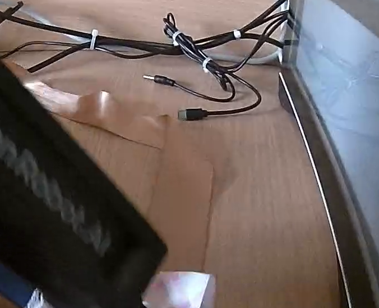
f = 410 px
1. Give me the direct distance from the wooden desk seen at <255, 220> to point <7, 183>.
210 mm
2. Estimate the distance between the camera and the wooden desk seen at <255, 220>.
260 mm
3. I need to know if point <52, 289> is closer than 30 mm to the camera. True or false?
false
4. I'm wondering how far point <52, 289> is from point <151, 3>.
427 mm
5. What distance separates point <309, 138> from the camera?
307 mm
